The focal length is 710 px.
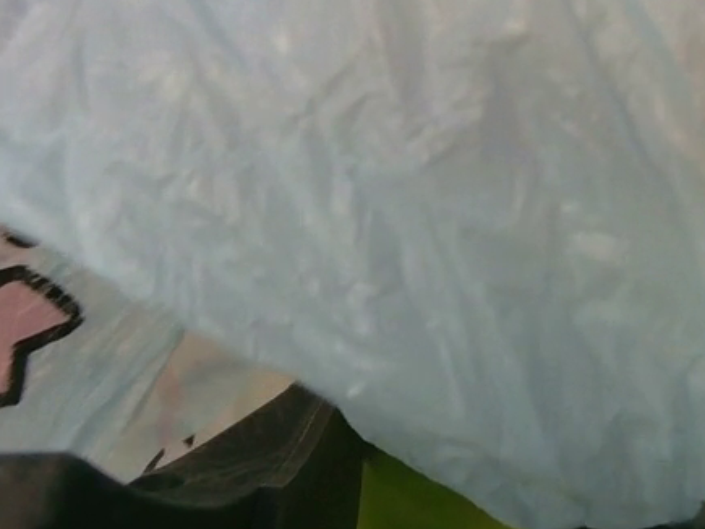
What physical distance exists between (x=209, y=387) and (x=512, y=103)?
146 mm

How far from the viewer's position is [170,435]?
26.7cm

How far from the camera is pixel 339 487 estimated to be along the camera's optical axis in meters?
0.10

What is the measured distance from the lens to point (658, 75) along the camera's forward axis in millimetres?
203

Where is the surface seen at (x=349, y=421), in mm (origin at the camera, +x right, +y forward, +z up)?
(0, 107, -23)

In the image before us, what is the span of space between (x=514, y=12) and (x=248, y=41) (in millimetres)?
91

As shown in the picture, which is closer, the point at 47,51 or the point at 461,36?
the point at 461,36

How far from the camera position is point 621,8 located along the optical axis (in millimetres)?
209

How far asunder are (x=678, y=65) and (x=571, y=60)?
3.3 cm

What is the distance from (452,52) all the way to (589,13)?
45mm

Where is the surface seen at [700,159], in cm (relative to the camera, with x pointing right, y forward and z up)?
(10.3, 19.5, 3.1)

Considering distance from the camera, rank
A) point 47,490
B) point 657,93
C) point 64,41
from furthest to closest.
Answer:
point 64,41 → point 657,93 → point 47,490

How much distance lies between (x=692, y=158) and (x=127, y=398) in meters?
0.21

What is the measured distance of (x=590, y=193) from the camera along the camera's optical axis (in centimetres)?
19.4

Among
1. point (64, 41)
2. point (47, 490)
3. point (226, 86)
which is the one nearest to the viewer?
point (47, 490)

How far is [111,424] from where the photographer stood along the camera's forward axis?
271 millimetres

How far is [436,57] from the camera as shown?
217 mm

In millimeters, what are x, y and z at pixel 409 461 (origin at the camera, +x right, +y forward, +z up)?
(11, 129, -36)

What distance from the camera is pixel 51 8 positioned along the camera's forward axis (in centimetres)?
28.6

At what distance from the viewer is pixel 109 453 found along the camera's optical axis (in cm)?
27.0

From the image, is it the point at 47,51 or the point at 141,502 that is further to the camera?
the point at 47,51

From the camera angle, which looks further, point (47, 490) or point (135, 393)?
point (135, 393)
